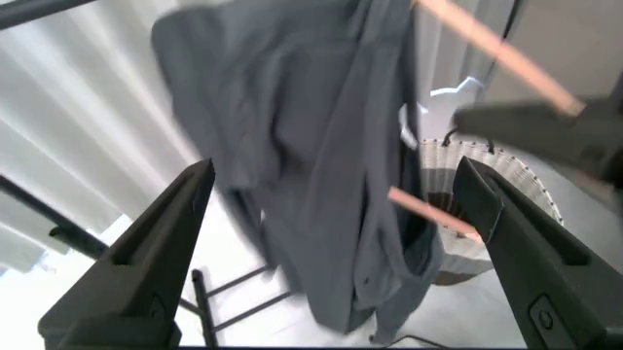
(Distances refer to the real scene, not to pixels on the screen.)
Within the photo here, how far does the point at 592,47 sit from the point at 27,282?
2.50 meters

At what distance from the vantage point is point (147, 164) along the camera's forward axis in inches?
54.07

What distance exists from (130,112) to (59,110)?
0.22 metres

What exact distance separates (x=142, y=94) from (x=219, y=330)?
0.92m

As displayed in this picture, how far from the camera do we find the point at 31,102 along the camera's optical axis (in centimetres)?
101.6

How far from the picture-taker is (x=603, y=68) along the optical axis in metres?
1.10

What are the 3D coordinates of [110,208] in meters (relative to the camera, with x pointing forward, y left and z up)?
(1.470, 0.942, -0.147)

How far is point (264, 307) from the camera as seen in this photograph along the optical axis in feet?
3.99

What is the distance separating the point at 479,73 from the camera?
1754 mm

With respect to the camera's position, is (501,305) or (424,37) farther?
(424,37)

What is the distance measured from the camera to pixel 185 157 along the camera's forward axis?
141.8cm

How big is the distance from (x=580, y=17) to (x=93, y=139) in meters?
1.85

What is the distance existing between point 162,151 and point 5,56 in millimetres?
565

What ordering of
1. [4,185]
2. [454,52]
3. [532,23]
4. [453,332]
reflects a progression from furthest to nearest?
1. [454,52]
2. [532,23]
3. [453,332]
4. [4,185]

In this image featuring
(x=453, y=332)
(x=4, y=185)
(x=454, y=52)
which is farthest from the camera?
(x=454, y=52)

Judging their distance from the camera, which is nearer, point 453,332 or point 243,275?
point 453,332

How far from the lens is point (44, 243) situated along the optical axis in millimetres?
1405

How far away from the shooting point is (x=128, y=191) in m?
1.43

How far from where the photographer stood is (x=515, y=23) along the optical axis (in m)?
1.34

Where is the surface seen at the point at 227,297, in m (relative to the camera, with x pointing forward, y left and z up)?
(1.262, 0.335, -0.481)

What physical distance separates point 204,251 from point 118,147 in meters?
0.56

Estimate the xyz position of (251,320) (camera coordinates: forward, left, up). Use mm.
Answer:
(1194, 224, -544)

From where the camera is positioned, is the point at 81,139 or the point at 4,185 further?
the point at 81,139
